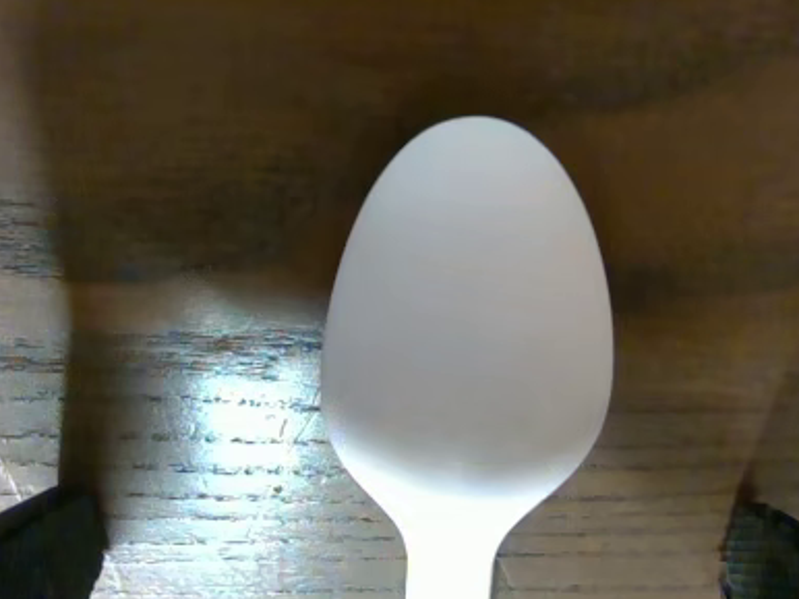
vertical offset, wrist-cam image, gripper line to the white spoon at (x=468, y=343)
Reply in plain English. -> In the gripper frame, the white spoon at (x=468, y=343)'s up/down displacement from the approach line is 3.4 cm up.
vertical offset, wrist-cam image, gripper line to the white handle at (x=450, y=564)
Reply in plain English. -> In the gripper frame, the white handle at (x=450, y=564)'s up/down displacement from the approach line is 0.4 cm down.
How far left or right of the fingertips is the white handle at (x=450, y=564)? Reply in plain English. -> The lateral move that lines the hand up with the white handle at (x=450, y=564) is 0.7 cm right.
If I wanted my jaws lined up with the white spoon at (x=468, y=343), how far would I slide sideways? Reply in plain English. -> Laterally, the white spoon at (x=468, y=343) lies away from the gripper tips by 0.7 cm right.
